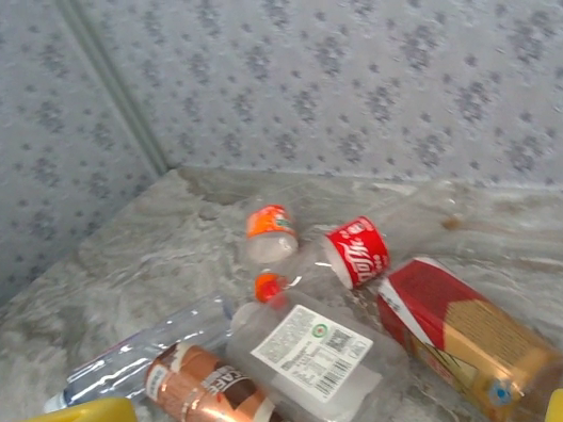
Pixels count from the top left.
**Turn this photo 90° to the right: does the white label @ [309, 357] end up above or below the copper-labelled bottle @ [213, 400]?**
below

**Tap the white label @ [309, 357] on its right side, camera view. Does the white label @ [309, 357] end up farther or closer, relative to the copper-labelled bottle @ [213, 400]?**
closer

